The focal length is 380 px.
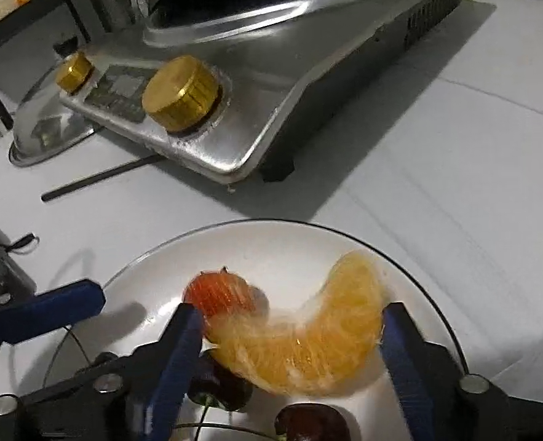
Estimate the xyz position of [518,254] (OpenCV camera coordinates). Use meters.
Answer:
(0.121, 0.018, 0.157)

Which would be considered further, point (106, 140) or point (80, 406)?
point (106, 140)

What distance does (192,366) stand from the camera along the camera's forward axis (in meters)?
0.103

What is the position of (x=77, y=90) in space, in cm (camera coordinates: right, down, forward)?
(-19.3, -12.7, 32.3)

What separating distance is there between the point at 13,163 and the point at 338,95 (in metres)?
0.468

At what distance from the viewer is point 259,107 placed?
170mm

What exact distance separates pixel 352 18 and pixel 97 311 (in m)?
0.210

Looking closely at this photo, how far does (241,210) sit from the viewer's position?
237mm

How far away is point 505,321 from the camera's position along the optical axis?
140 mm

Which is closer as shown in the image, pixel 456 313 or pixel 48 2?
pixel 456 313

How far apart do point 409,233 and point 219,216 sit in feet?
0.383

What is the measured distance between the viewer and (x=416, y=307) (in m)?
0.127

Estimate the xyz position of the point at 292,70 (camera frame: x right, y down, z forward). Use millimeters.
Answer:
(10, -74, 177)

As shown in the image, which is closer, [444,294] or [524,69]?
[444,294]

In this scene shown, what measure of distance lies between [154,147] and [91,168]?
6.99 inches

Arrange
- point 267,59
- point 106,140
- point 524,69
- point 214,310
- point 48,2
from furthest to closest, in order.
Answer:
1. point 48,2
2. point 106,140
3. point 524,69
4. point 267,59
5. point 214,310

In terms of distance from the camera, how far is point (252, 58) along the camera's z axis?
0.202 meters

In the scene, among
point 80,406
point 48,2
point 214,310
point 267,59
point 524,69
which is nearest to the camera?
point 80,406

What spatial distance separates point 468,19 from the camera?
0.337 metres

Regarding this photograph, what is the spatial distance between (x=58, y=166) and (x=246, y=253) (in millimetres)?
316

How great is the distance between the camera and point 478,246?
6.64 inches

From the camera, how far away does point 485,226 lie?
17.5 centimetres

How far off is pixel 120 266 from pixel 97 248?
0.115ft
